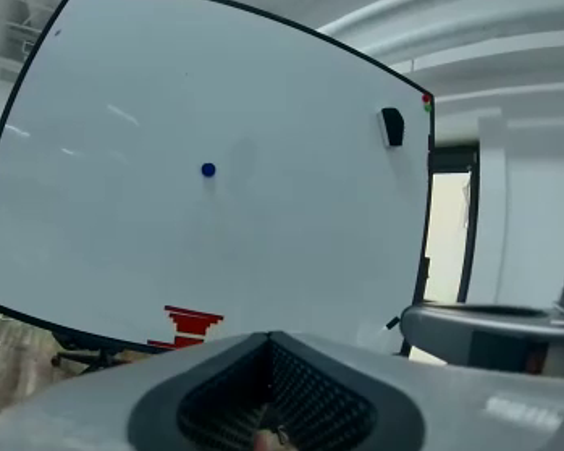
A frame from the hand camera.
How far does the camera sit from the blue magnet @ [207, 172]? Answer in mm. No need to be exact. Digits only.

498

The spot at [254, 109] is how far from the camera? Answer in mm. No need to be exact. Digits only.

529

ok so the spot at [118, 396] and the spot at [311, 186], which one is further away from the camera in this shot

spot at [311, 186]

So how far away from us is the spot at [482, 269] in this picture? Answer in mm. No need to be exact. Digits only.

822

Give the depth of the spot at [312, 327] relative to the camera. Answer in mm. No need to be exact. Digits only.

601

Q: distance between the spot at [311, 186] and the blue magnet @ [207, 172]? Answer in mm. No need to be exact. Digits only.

247

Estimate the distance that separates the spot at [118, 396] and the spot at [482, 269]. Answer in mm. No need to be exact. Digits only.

1135

